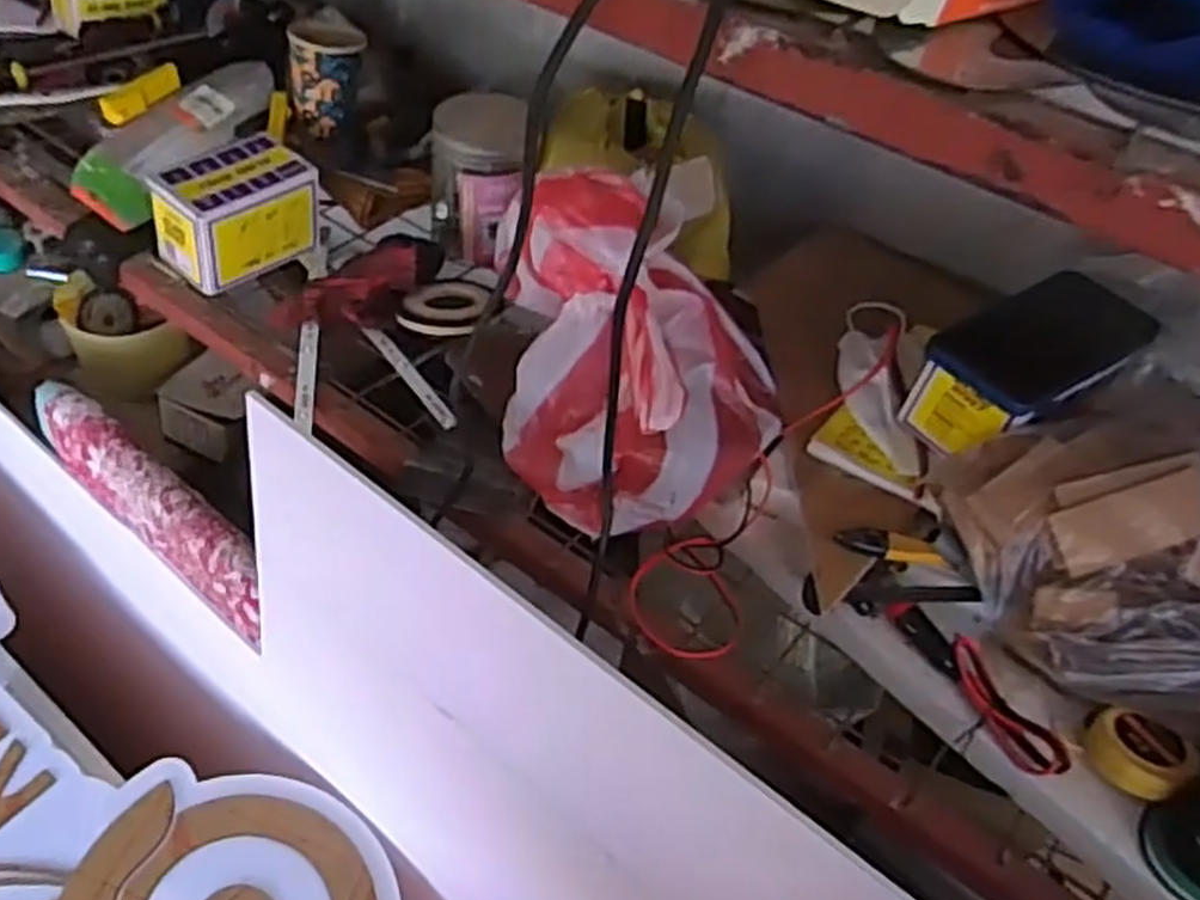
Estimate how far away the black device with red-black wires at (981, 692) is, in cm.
60.2
